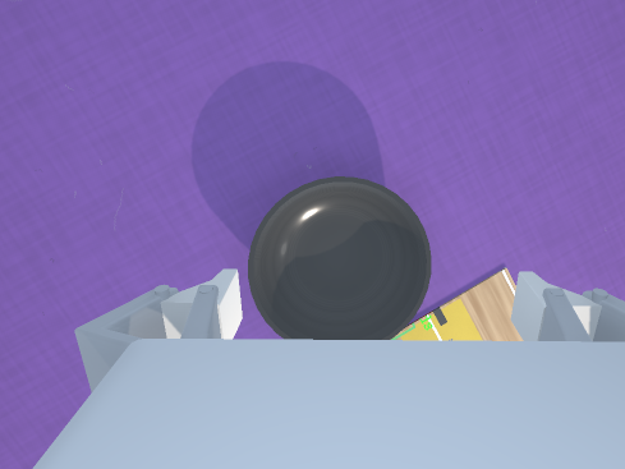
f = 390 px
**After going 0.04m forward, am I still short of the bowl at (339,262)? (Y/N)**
Y

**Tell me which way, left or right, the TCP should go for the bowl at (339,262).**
Left

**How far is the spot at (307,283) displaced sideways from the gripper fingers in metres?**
0.039m to the left

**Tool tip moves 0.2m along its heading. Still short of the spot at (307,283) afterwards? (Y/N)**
N

